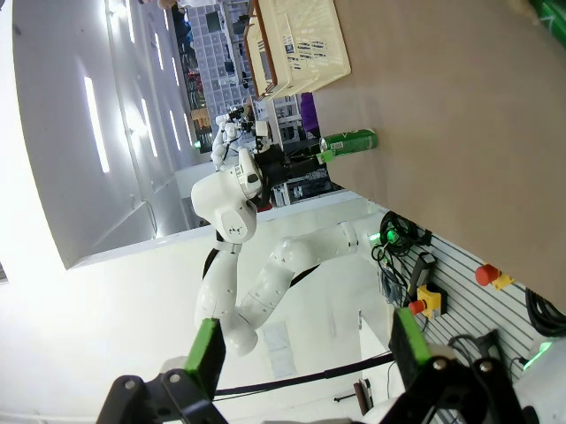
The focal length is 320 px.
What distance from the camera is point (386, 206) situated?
0.780 meters

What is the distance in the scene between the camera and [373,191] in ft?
2.705

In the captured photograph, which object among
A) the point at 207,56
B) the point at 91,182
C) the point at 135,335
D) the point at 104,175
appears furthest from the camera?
the point at 207,56

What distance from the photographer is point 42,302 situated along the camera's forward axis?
188.3 cm

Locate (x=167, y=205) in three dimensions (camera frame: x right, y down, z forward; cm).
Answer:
(-202.0, -24.9, 535.2)

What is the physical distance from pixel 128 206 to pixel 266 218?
7.375 ft

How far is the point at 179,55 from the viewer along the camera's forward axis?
707.2 cm

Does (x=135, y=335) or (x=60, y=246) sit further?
(x=135, y=335)

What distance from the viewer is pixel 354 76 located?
0.740m

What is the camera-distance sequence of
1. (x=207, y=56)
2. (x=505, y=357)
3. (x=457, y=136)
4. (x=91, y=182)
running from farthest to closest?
(x=207, y=56) > (x=91, y=182) > (x=505, y=357) > (x=457, y=136)

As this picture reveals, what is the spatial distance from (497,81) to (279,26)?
1.786 ft

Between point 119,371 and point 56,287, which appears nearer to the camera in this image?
point 56,287

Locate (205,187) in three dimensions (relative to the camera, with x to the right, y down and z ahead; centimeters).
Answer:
(-18.0, -7.4, 72.8)

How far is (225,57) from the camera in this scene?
6.732m

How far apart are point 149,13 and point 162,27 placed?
1107 millimetres

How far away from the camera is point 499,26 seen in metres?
0.279

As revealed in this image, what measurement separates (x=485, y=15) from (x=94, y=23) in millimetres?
4086

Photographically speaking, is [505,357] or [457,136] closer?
[457,136]

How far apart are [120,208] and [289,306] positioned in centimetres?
224.8

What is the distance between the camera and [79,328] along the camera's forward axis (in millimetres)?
1987

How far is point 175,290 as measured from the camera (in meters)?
2.030

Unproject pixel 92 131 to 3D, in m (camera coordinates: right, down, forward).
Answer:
(-1.916, -0.891, 2.735)

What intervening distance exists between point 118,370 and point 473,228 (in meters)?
2.626
